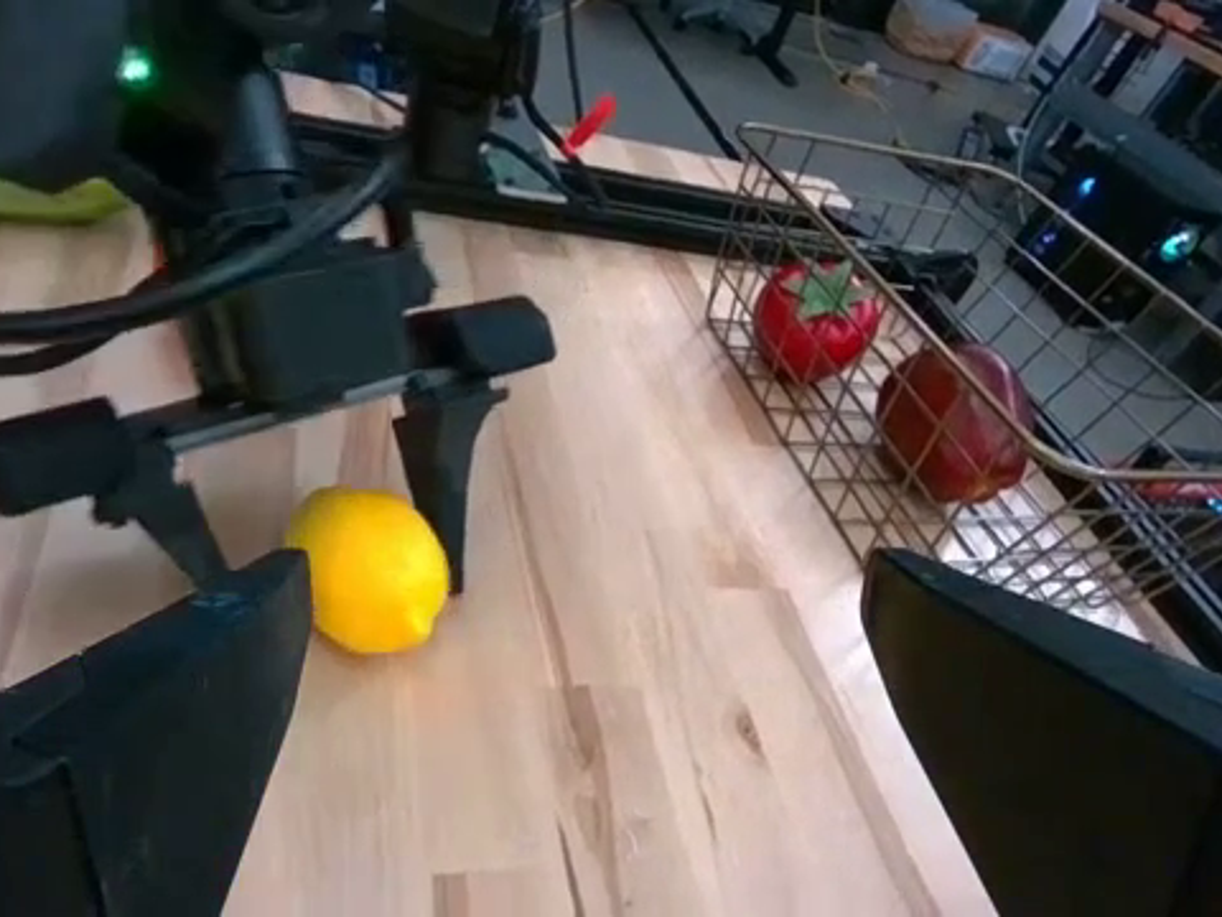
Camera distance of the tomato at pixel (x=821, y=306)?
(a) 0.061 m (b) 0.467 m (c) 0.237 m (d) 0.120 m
b

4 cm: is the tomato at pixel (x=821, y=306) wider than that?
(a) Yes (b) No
a

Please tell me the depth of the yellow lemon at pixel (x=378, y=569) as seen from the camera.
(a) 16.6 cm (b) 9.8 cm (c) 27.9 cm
c

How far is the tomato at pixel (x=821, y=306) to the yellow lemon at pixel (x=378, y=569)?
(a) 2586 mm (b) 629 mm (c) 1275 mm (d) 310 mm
d

